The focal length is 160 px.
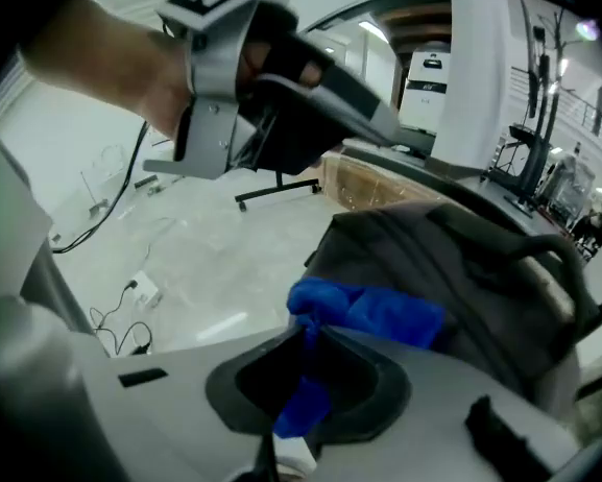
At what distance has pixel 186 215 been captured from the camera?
97.0cm

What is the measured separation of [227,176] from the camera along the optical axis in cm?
157.7

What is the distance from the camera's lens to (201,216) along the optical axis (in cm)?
93.9

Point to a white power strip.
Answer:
(142, 290)

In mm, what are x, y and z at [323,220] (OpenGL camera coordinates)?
(123, 110, -838)

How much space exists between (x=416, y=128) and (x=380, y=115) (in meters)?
1.538

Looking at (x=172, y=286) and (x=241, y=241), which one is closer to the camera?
(x=172, y=286)

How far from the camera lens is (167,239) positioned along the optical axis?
777 millimetres

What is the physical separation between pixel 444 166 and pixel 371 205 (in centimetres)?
39.2

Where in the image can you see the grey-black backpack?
(464, 265)

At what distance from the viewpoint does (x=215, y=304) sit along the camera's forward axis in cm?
48.0

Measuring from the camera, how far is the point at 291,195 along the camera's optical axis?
3.574 ft

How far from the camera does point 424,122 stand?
0.898m

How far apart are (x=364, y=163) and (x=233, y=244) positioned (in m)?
0.741

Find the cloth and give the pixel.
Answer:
(376, 311)

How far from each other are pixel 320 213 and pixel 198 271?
68.6cm

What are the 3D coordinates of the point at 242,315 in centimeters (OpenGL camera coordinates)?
(-18.6, -23.3, -45.2)

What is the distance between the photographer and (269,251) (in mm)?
666

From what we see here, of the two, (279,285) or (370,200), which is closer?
(279,285)

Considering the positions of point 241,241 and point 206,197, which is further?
point 206,197
